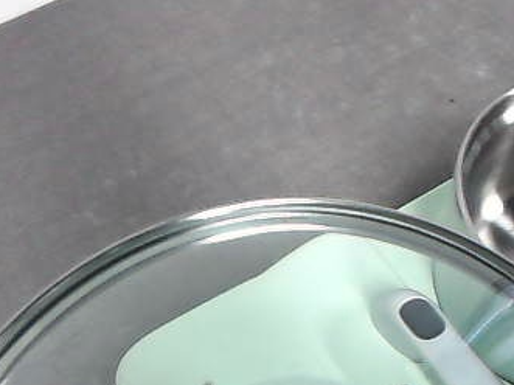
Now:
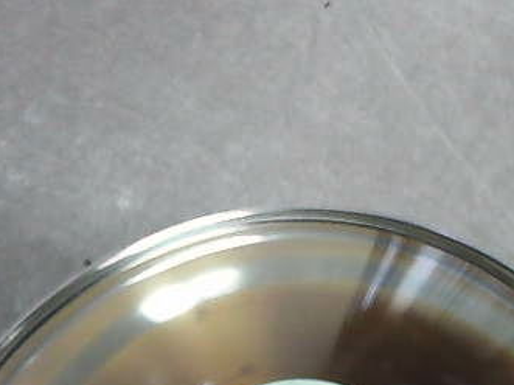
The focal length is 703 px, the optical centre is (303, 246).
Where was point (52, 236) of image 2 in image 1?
[433, 79]
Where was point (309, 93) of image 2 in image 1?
out of view
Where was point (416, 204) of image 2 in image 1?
out of view
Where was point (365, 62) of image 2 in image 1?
out of view
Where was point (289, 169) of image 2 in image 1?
out of view
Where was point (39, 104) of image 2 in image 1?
out of view
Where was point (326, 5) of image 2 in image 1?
out of view
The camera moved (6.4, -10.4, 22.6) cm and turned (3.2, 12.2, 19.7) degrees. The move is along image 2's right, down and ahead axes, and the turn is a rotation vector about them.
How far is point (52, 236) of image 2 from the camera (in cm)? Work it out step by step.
In image 1: (433, 79)
Lens distortion: small
With the camera's turn undone = (433, 79) rotated by (-3.2, -12.2, -19.7) degrees = (228, 113)
Disparity in x = 228 − 52 = 176 px
Pixels from centre = 228 − 303 = -75 px
Depth = (focal length × move right − pixels from centre × move ahead) ÷ disparity = (703 × 6.4 − (-75) × 22.6) ÷ 176 = (4499.2 − (-1695)) ÷ 176 = 6194.2 ÷ 176 = 35.2 cm
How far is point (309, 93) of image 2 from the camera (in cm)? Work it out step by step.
In image 1: out of view, so can't triangulate
Depth ≈ 40.4 cm
